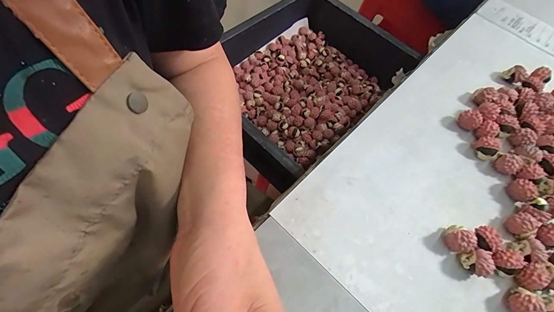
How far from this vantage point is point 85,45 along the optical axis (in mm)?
147

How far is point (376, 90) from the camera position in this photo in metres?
0.675

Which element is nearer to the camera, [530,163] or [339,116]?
[530,163]

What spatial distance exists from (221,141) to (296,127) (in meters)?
0.344

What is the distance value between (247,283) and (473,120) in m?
0.269

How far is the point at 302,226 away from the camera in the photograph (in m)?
0.235

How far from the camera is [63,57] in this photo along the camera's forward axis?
0.142 meters

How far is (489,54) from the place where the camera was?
0.359m

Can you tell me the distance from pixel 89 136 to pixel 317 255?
17.4 centimetres

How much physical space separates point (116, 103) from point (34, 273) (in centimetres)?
10.3

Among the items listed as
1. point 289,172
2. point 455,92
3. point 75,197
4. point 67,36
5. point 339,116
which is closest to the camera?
point 67,36

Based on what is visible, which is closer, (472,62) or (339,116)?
(472,62)

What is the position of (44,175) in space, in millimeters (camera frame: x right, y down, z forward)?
(-121, 10, 149)

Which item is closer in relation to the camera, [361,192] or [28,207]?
[28,207]

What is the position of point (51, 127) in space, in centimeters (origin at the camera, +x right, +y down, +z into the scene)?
(-11.7, -1.5, 15.0)

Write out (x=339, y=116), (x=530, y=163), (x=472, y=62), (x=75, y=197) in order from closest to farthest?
(x=75, y=197)
(x=530, y=163)
(x=472, y=62)
(x=339, y=116)

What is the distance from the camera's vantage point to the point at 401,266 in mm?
226

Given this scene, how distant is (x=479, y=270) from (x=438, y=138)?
12.8cm

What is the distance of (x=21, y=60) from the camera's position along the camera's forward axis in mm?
134

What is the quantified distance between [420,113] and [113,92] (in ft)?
0.940

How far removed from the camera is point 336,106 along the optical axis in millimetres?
585

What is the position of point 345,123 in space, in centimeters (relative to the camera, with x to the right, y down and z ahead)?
(13.2, -6.2, 55.5)

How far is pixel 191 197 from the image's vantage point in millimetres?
200
